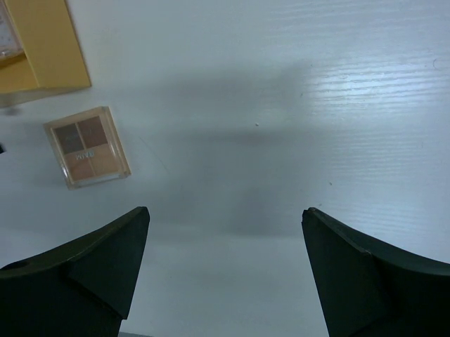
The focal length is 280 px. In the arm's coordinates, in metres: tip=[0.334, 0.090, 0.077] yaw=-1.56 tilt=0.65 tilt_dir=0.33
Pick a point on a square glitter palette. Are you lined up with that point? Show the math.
Square glitter palette: at (83, 138)
Where the gripper would land if lowered vertically: (251, 171)
Offset right in the picture: about -0.160 m
Offset up in the picture: about 0.025 m
Picture right, in the arm's axes = (cos(yaw), sin(yaw)) = (cos(-1.56), sin(-1.56)) = (0.011, -1.000)
Picture up, in the arm's axes = (-sin(yaw), cos(yaw)) = (1.000, 0.011)
Move = offset right * picture right + offset up * picture up = -0.160 * (0.011, -1.000) + 0.025 * (1.000, 0.011) = (0.023, 0.160) m
Goal = tip + move = (0.334, 0.090) + (0.023, 0.160) = (0.357, 0.250) m
Length of the move = sqrt(0.023^2 + 0.160^2) = 0.162 m
Lined up (within 0.02 m)? 0.162 >= 0.02, so no
